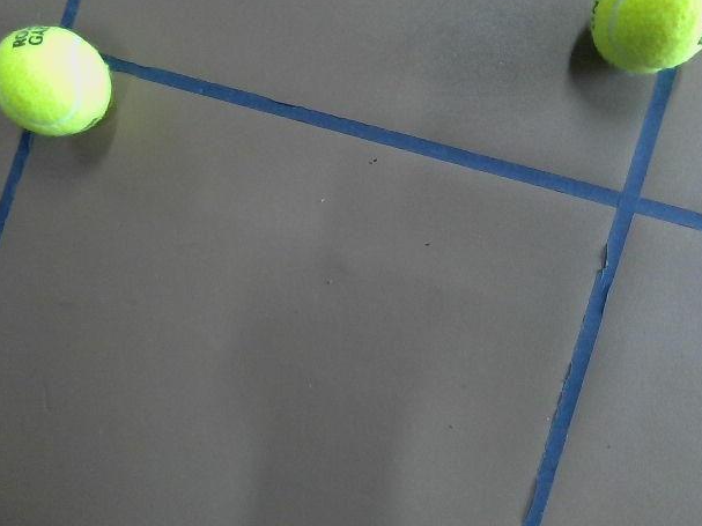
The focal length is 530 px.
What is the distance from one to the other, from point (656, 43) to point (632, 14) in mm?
20

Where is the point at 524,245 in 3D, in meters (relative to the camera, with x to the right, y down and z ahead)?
(0.109, -0.011, 0.336)

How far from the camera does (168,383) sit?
35.8 centimetres

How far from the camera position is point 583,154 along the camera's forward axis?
1.099 feet

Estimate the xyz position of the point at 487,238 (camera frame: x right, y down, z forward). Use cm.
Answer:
(8.6, -1.5, 33.9)

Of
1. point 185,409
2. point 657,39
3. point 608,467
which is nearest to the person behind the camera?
point 657,39

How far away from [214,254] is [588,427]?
261mm

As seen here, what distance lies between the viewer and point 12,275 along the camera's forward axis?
376 mm

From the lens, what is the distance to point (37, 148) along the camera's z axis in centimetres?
38.0

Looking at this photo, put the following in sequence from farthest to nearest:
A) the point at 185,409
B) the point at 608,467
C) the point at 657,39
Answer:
the point at 185,409 → the point at 608,467 → the point at 657,39

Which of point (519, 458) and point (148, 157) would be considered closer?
point (519, 458)

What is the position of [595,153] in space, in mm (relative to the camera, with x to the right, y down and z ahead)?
(152, -69, 334)

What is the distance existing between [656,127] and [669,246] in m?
0.074

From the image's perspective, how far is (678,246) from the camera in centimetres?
32.5

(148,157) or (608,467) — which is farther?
(148,157)

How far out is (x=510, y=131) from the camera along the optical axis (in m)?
0.341

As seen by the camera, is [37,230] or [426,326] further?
[37,230]

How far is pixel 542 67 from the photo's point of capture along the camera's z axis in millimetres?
341

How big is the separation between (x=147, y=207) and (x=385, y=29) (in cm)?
20.1

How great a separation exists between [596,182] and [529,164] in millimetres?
42

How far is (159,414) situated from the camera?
14.07 inches

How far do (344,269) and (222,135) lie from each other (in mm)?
124

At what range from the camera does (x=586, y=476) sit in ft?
1.061
